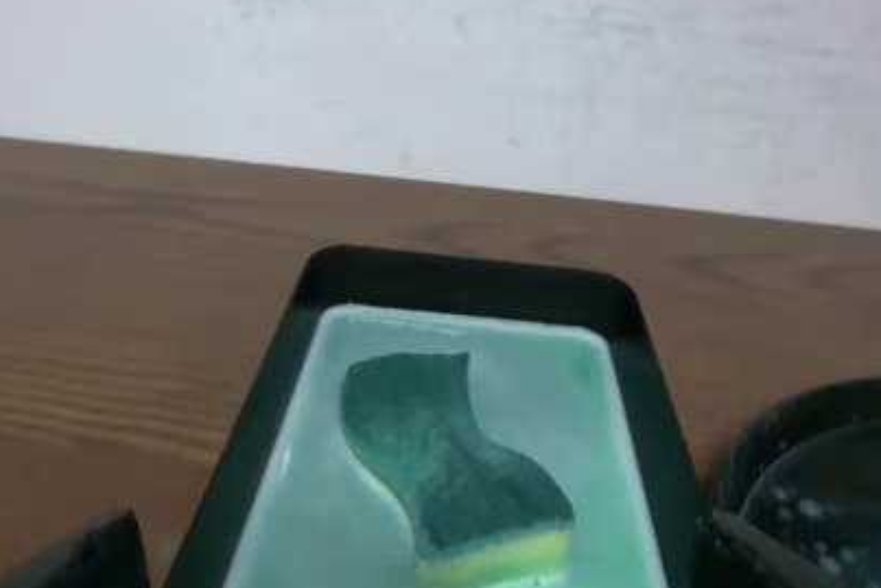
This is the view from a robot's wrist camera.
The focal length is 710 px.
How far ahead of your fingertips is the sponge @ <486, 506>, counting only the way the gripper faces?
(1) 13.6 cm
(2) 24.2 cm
1
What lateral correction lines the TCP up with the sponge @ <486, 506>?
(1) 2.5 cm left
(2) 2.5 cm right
2
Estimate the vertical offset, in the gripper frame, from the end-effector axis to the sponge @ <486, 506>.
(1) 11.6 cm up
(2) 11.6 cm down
2
